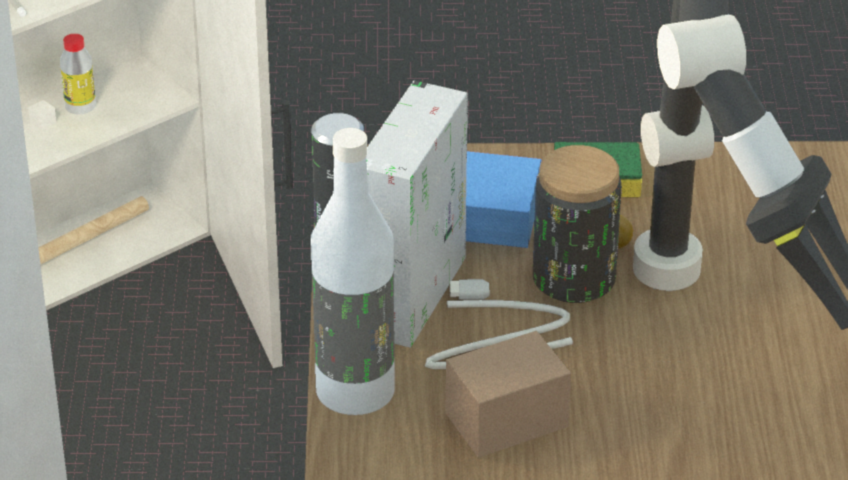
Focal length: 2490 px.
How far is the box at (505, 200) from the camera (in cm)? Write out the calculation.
True size: about 7.0 cm
Edges: (466, 196), (534, 203)
Size in pixels = sqrt((534 - 466)^2 + (203 - 196)^2) = 68 px
Depth = focal length * true size / size in pixels = 2490 * 7.0 / 68 = 256.3 cm
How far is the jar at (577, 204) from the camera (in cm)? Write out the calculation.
True size: about 15.9 cm
Edges: (574, 302), (580, 145)
Size in pixels = sqrt((580 - 574)^2 + (302 - 145)^2) = 157 px
Depth = focal length * true size / size in pixels = 2490 * 15.9 / 157 = 252.2 cm
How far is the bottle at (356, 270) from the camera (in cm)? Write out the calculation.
True size: about 7.5 cm
Edges: (312, 272), (393, 270)
Size in pixels = sqrt((393 - 312)^2 + (272 - 270)^2) = 81 px
Depth = focal length * true size / size in pixels = 2490 * 7.5 / 81 = 230.6 cm
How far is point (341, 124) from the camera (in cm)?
252.7
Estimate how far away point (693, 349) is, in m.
2.460
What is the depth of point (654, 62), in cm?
423.3
